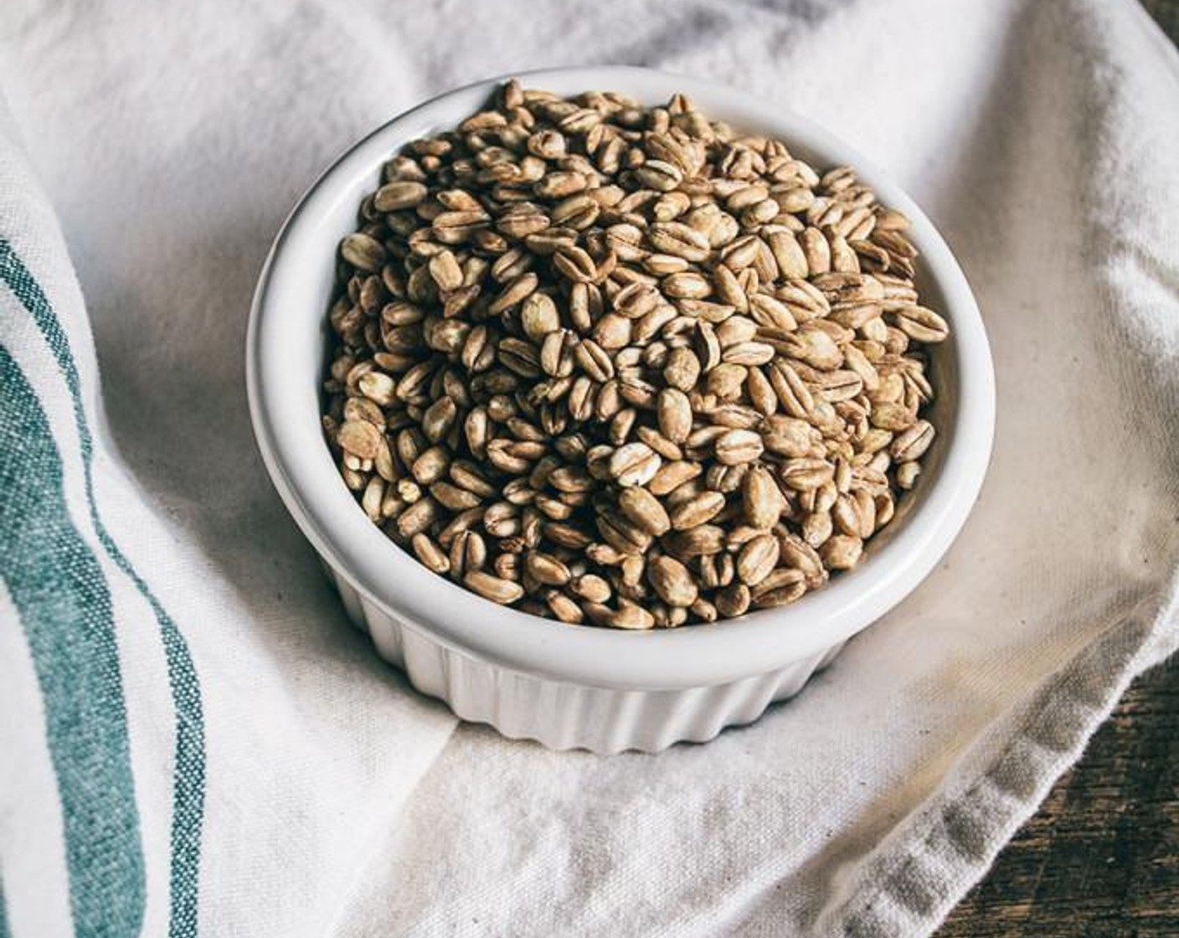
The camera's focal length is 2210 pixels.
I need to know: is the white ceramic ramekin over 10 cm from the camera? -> Yes
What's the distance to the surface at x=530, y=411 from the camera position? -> In camera coordinates, the surface at x=530, y=411 has a depth of 26.0 cm.
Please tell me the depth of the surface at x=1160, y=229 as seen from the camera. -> Along the camera's viewing axis, the surface at x=1160, y=229 is 30.4 cm out.
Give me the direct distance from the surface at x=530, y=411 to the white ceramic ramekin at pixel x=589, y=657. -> Going straight from the surface at x=530, y=411 to the white ceramic ramekin at pixel x=589, y=657 covers 3.1 cm.
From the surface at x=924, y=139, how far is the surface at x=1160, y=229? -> Between the surface at x=924, y=139 and the surface at x=1160, y=229, the distance is 4.6 cm.
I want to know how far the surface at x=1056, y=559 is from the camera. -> Relative to the camera, the surface at x=1056, y=559 sits at a depth of 29.3 cm.
